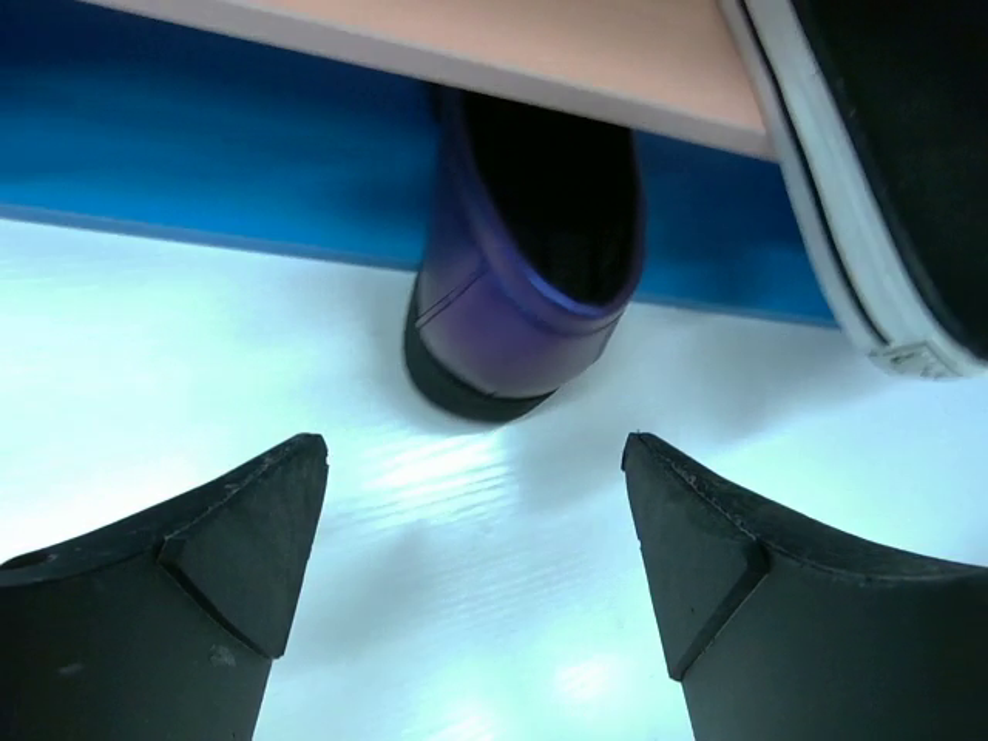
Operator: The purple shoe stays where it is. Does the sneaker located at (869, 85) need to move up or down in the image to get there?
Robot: Down
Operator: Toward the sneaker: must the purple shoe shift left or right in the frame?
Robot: Right
